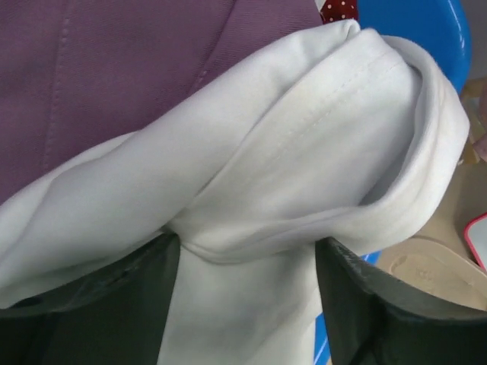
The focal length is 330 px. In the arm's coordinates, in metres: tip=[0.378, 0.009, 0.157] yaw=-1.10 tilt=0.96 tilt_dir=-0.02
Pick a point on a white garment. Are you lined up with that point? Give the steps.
White garment: pixel (304, 153)
Spot straight below the gripper: (246, 240)
Error right in the image ≈ 0.009 m
Error up in the image ≈ 0.038 m
Image right, in the arm's axes = (cos(yaw), sin(yaw)) = (cos(-1.10), sin(-1.10)) = (0.454, -0.891)
Image up, in the arm's axes = (-sin(yaw), cos(yaw)) = (0.891, 0.454)
Move = error right × image right + error up × image up = 0.009 × (0.454, -0.891) + 0.038 × (0.891, 0.454) = (0.038, 0.009) m
Goal = tip + move = (0.378, 0.009) + (0.038, 0.009) = (0.416, 0.018) m
Length of the move = √(0.038² + 0.009²) = 0.039 m
Lined up (within 0.02 m)? 0.039 ≥ 0.02, so no
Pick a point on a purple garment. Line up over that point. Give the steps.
Purple garment: pixel (62, 71)
Spot straight below the gripper: (246, 240)
Error right in the image ≈ -0.071 m
Error up in the image ≈ 0.066 m
Image right, in the arm's axes = (cos(yaw), sin(yaw)) = (cos(-1.10), sin(-1.10)) = (0.454, -0.891)
Image up, in the arm's axes = (-sin(yaw), cos(yaw)) = (0.891, 0.454)
Move = error right × image right + error up × image up = -0.071 × (0.454, -0.891) + 0.066 × (0.891, 0.454) = (0.027, 0.093) m
Goal = tip + move = (0.378, 0.009) + (0.027, 0.093) = (0.405, 0.102) m
Length of the move = √(0.027² + 0.093²) = 0.097 m
Lined up before the move (within 0.02 m)? 0.097 ≥ 0.02, so no
